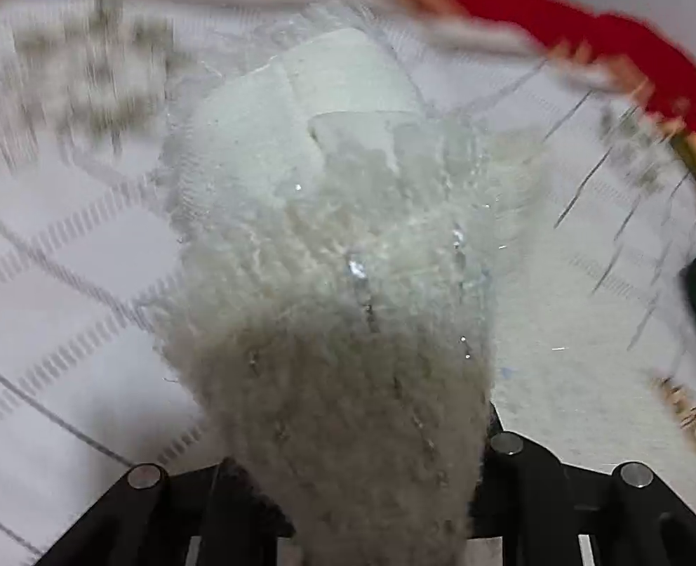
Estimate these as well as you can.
[request] Guess how far pixel x=343, y=181 is from the lens. Use cm.
[reply] about 6.4 centimetres
[request] What's the depth to pixel x=320, y=475 in cm?
[reply] about 6.5 centimetres
[request] Between pixel x=210, y=260 and pixel x=591, y=433, how far is it in cm?
[reply] about 27.8 centimetres
[request] distance pixel x=203, y=264 and pixel x=343, y=181
Use cm.
[reply] about 2.6 centimetres
[request] what depth is pixel x=591, y=433 at
Use cm.
[reply] about 24.4 centimetres
[request] Depth check: is pixel x=203, y=264 in front of pixel x=544, y=185 from the camera's point of view? Write 1 for yes and 0 for no.
[reply] 1
